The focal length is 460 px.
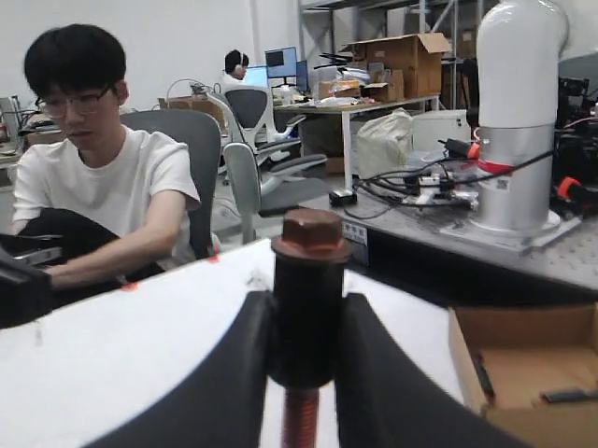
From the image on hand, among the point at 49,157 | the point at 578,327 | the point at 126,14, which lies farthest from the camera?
the point at 126,14

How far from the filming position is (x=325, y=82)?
3.425 m

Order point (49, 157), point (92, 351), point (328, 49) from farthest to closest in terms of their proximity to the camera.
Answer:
point (328, 49)
point (49, 157)
point (92, 351)

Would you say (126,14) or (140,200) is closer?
(140,200)

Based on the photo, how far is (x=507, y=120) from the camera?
58.6 centimetres

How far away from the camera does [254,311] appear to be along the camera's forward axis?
0.334ft

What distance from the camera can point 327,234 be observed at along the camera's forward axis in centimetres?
10.8

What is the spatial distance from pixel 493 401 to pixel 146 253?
0.641m

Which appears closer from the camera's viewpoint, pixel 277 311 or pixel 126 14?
pixel 277 311

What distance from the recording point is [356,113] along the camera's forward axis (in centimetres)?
335.7

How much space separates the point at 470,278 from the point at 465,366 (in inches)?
8.57

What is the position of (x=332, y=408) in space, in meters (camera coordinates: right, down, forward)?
(0.027, 0.195, 0.436)

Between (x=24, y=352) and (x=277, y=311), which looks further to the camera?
(x=24, y=352)

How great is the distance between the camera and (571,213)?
68.0cm

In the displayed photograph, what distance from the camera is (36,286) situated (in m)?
0.228

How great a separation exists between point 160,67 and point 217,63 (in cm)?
49.1

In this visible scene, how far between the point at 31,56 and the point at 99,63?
0.108 metres

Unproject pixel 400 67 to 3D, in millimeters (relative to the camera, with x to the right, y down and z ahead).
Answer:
(715, -1008, 3396)

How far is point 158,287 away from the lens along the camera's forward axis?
28.47 inches

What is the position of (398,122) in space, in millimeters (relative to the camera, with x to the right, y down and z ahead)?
(644, -550, 3112)

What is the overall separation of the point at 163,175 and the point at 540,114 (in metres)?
0.706

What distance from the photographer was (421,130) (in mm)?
3304

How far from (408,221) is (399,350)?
66.3 centimetres
